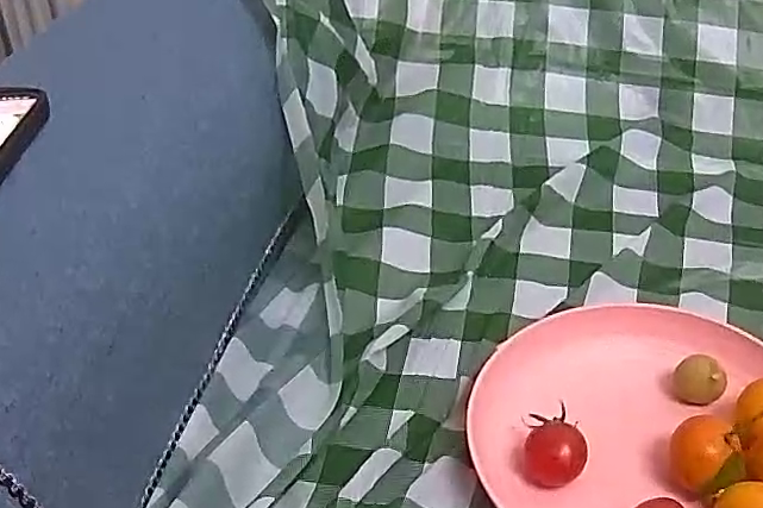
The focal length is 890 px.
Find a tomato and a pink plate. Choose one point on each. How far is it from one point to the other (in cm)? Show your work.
Tomato: pixel (557, 449), depth ≈ 42.0 cm
Pink plate: pixel (604, 362), depth ≈ 48.8 cm
Gap across the image ≈ 5.6 cm
Depth gap = 48.8 − 42.0 = 6.8 cm
Straight-line distance = √(gap across the image² + depth gap²) = √(5.6² + 6.8²) = 8.8 cm
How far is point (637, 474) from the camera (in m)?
0.434
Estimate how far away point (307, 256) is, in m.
0.531
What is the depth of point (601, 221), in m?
0.592
